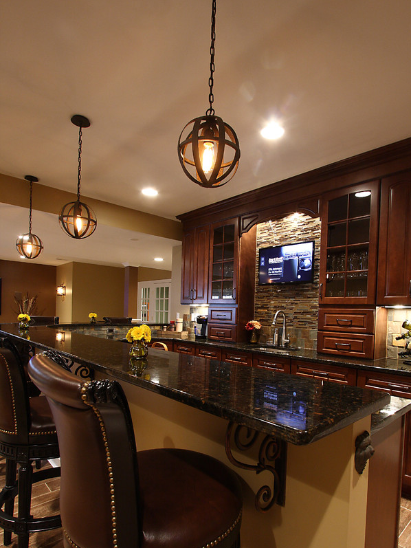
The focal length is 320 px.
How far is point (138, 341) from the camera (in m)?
1.71
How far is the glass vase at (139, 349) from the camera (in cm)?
164.5
